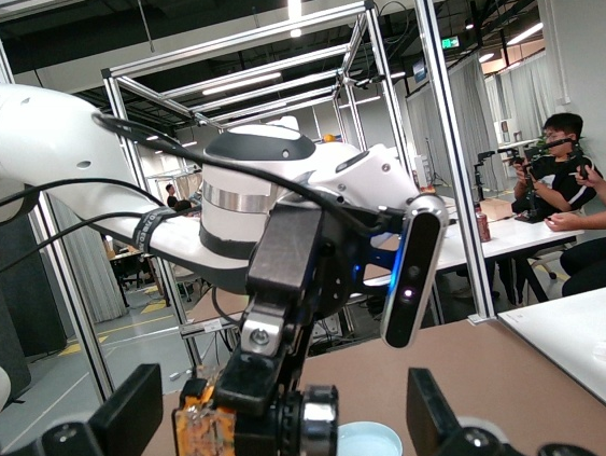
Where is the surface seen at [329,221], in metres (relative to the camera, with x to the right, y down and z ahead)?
(0.019, -0.005, 0.294)

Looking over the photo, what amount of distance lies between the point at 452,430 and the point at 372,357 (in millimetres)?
1128

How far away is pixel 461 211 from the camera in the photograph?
120.7 centimetres

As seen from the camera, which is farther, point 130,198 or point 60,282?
point 60,282

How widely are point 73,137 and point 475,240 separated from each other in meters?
1.098

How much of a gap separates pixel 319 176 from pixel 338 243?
0.059 m

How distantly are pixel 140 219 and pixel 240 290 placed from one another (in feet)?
0.412

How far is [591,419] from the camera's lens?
0.738 meters

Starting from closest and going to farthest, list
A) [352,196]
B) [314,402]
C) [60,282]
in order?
[314,402] < [352,196] < [60,282]

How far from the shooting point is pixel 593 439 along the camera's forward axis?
0.696 meters

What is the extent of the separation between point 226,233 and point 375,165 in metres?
0.149

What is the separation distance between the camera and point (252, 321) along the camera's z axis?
0.850 ft

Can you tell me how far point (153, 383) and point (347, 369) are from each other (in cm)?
107.2

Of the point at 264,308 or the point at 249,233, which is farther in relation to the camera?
the point at 249,233

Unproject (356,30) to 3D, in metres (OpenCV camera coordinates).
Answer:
(0.272, -0.993, 2.072)

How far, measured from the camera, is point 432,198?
29.3 cm

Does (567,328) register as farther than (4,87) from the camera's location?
Yes

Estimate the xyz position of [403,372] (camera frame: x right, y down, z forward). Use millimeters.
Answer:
(258, 371, 1064)

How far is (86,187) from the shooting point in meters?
0.413

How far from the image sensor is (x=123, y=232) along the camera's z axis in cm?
42.7

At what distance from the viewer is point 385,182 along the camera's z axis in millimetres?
310

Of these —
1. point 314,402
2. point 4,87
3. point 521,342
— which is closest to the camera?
point 314,402

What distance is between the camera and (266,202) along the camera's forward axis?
356mm
